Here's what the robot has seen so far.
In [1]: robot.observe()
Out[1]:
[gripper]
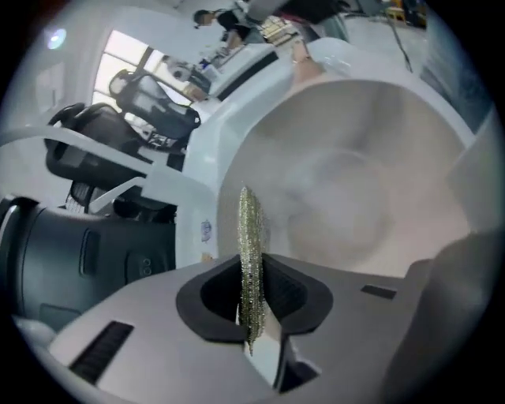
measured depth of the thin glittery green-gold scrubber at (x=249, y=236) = 0.09 m.
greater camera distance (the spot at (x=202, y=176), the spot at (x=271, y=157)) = The spot at (x=202, y=176).
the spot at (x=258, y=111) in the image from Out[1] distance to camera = 0.24 m.
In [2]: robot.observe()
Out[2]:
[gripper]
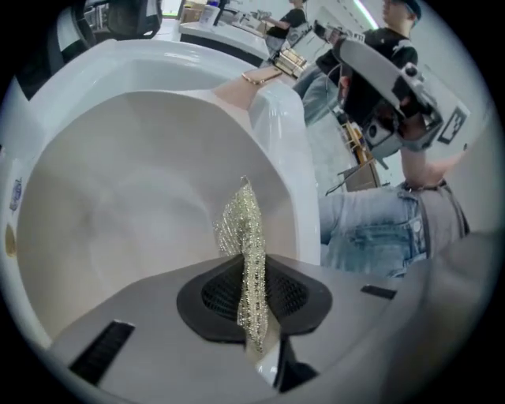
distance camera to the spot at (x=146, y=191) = 0.13 m.
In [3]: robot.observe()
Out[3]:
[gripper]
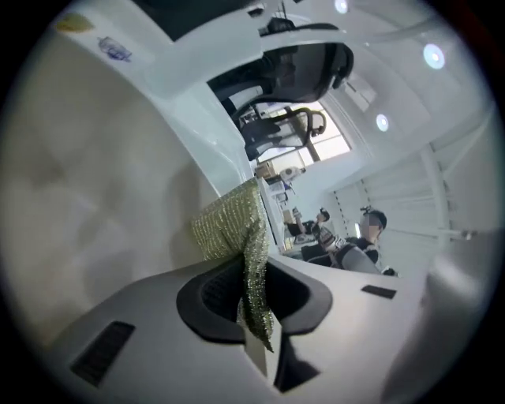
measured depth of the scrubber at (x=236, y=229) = 0.10 m.
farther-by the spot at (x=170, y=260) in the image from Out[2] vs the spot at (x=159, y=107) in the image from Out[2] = 0.04 m.
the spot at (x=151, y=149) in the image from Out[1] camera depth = 0.49 m.
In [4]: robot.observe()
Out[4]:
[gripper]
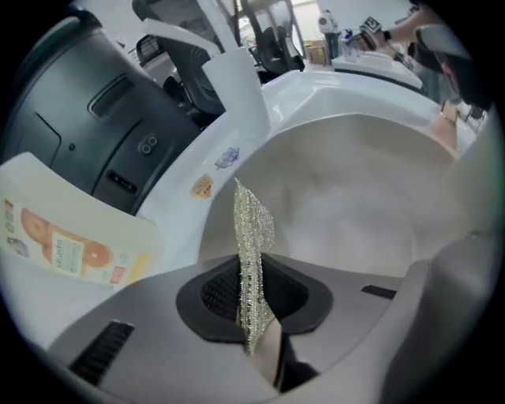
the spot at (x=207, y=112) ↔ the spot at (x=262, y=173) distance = 0.47 m.
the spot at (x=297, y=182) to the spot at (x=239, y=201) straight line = 0.11 m.
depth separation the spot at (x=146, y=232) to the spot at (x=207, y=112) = 0.29 m.
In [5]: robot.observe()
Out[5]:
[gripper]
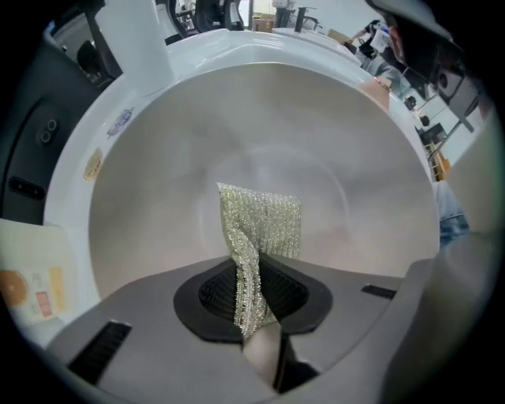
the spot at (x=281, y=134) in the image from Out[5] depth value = 0.15 m.
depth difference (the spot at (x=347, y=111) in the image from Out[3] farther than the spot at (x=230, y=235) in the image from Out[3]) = 3.20 m.
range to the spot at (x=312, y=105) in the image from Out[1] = 0.14 m.
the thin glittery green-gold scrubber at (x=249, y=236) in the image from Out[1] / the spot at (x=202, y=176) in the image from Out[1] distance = 0.20 m.
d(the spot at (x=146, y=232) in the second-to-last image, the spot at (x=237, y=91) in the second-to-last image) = 0.22 m.
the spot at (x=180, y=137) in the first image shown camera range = 0.79 m.
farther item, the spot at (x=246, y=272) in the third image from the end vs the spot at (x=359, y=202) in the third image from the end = The spot at (x=359, y=202) in the third image from the end.
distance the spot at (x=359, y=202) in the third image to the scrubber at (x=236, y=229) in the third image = 4.85 m.
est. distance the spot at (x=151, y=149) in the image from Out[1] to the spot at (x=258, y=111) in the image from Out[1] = 0.59 m.
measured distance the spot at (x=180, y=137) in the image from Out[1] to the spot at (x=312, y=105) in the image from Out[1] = 0.97 m.
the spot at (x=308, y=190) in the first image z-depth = 0.19 m.
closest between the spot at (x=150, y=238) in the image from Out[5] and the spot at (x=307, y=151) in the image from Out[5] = The spot at (x=150, y=238) in the image from Out[5].
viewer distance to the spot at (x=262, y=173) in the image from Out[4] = 0.15 m.
